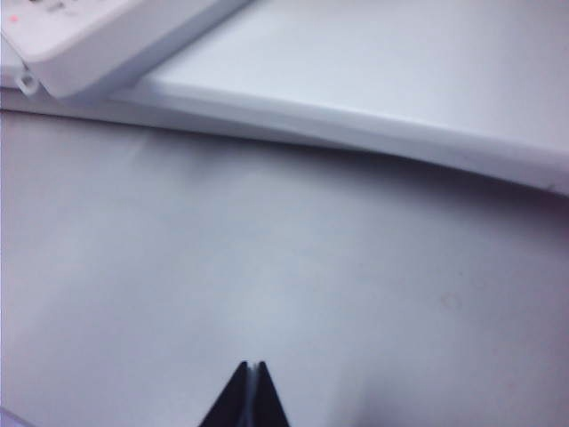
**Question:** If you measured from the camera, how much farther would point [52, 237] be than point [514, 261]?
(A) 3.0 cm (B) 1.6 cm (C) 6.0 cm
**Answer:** C

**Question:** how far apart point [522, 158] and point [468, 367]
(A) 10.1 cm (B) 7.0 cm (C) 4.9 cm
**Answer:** B

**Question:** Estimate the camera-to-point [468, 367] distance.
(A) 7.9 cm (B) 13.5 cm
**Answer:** B

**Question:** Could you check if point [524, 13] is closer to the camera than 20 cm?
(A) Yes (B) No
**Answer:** A

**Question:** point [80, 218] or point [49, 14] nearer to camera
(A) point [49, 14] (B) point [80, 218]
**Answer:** A

